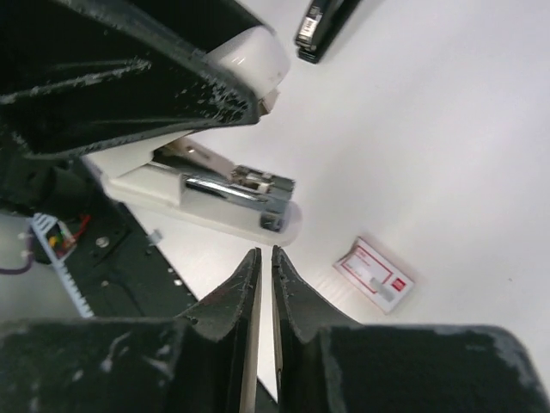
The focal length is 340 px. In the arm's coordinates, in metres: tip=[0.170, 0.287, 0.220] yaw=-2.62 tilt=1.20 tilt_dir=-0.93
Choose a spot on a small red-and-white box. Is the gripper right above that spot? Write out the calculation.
Small red-and-white box: at (369, 271)
Going straight down, the gripper lands at: (330, 288)
Offset right in the image ≈ 0.040 m
Offset up in the image ≈ 0.014 m
Image right, in the arm's axes = (cos(yaw), sin(yaw)) = (cos(-2.62), sin(-2.62)) = (-0.867, -0.498)
Image up, in the arm's axes = (-sin(yaw), cos(yaw)) = (0.498, -0.867)
Move = offset right × image right + offset up × image up = 0.040 × (-0.867, -0.498) + 0.014 × (0.498, -0.867) = (-0.028, -0.032) m
Target = tip + move = (0.170, 0.287) + (-0.028, -0.032) = (0.142, 0.255) m
Distance to move = √((-0.028)² + (-0.032)²) = 0.043 m
Lined up (within 0.02 m)? 0.043 ≥ 0.02, so no
